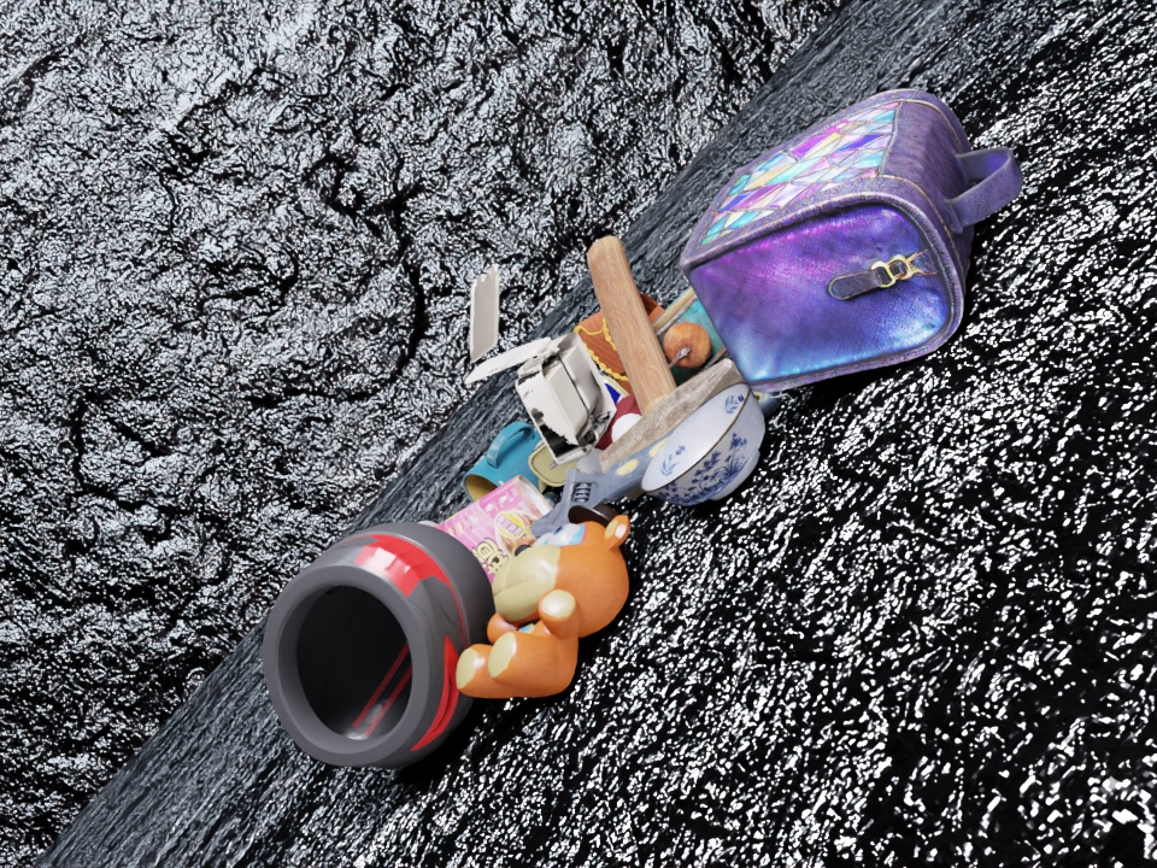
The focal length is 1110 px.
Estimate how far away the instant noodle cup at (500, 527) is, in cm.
115.2
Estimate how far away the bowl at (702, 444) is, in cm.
83.5
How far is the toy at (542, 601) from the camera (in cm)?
81.2
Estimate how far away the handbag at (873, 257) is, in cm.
78.9
